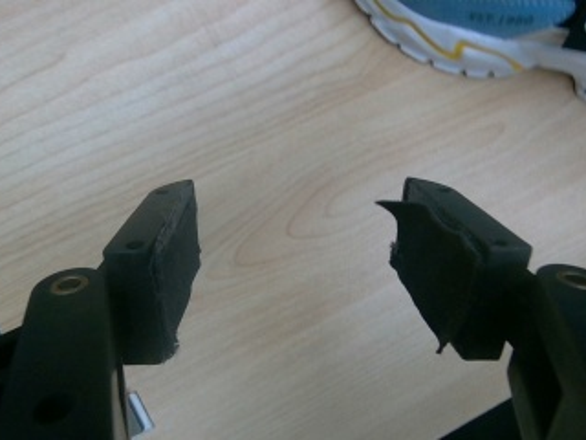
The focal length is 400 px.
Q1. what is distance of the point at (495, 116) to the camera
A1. Estimated at 0.212 m.

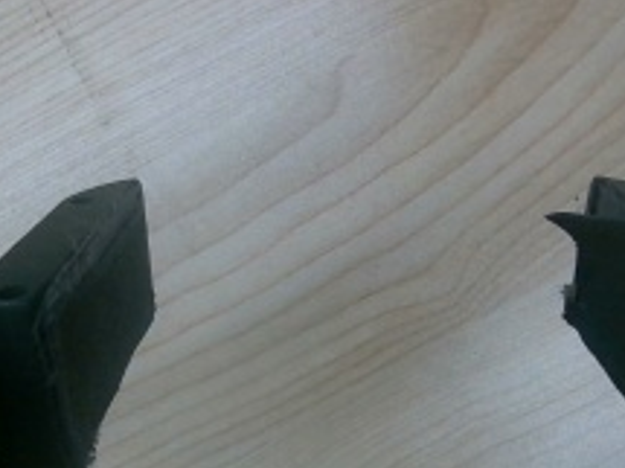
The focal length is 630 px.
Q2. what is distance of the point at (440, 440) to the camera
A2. Estimated at 0.169 m.

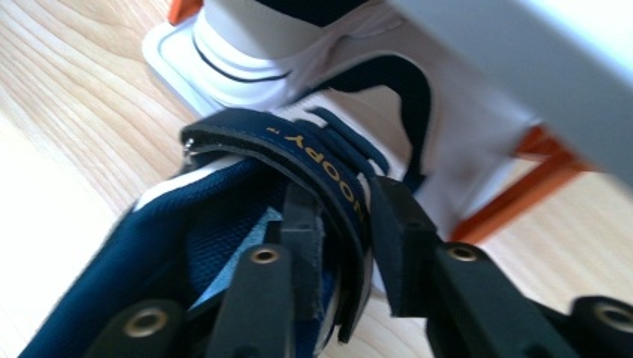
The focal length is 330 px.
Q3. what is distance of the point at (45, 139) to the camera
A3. Estimated at 0.193 m.

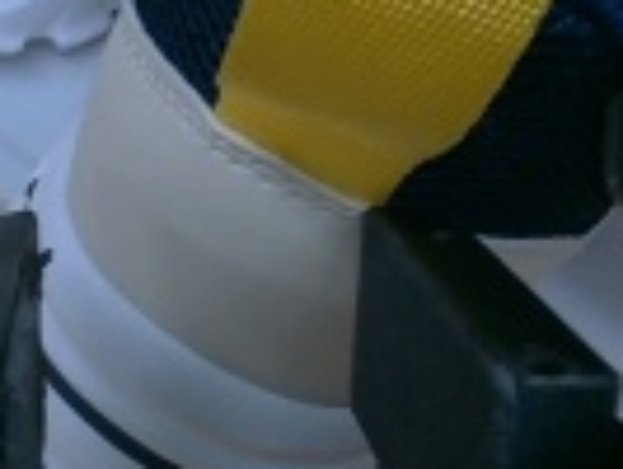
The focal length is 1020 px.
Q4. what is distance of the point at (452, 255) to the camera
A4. Estimated at 0.095 m.

